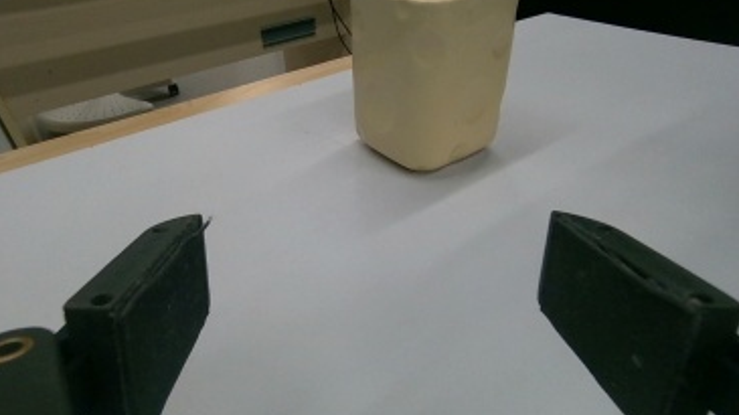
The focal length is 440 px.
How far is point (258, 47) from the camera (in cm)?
149.1
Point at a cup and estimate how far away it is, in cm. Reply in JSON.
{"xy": [434, 17], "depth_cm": 23.1}
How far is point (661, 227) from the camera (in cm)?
24.0
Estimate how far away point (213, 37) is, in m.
1.400
